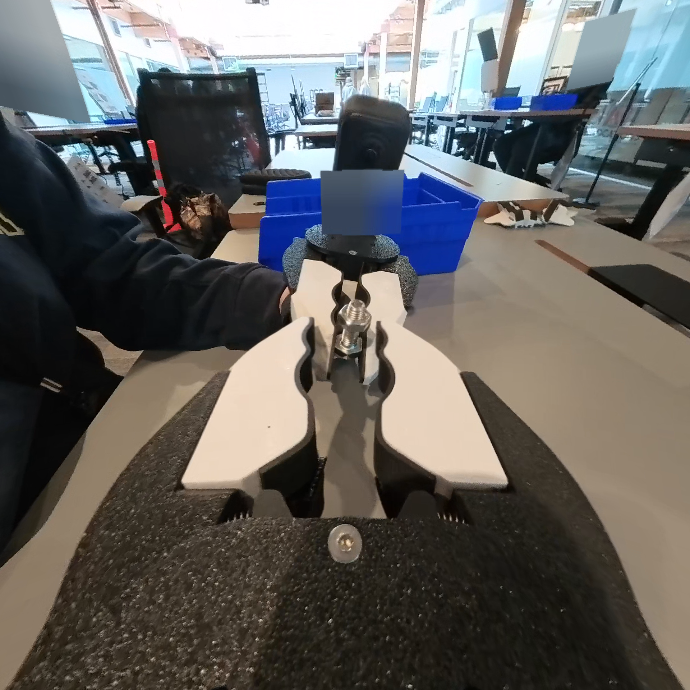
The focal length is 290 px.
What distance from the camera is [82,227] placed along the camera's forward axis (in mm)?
271

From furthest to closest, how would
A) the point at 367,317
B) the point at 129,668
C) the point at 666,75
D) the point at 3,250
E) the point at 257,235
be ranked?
1. the point at 666,75
2. the point at 257,235
3. the point at 3,250
4. the point at 367,317
5. the point at 129,668

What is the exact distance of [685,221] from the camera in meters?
2.535

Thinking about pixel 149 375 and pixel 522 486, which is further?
pixel 149 375

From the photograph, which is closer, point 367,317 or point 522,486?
point 522,486

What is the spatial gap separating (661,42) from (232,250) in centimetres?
578.3

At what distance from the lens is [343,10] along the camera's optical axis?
495.0 centimetres

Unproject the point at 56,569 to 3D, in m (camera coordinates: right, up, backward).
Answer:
(-0.165, -0.128, -0.165)

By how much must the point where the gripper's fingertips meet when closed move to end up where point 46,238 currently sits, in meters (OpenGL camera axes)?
(-0.258, 0.082, -0.109)

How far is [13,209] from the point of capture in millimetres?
234

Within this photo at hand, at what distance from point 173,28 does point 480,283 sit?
24.757ft

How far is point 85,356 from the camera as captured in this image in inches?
10.69

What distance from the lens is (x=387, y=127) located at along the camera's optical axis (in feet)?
0.567

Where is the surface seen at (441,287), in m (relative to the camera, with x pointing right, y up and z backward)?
(0.135, 0.080, -0.404)

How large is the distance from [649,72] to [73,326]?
237.30 inches

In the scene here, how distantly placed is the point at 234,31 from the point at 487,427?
7556 mm

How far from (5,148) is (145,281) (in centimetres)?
13.1

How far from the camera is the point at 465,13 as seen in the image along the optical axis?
15.633ft

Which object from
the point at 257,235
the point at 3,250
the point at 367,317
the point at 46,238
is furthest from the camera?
the point at 257,235

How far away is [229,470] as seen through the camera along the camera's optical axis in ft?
0.210

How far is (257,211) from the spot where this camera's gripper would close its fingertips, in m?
0.575

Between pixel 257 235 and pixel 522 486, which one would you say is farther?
pixel 257 235

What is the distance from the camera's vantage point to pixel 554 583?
0.153 feet

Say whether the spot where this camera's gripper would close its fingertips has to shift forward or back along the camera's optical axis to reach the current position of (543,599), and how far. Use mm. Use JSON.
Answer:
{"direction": "back", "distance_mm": 100}

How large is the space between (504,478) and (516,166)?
3838mm

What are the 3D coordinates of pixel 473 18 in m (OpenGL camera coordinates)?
(2.071, 5.277, -4.679)

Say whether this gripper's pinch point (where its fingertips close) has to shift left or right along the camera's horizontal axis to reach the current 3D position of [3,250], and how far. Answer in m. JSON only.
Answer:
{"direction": "left", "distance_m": 0.247}
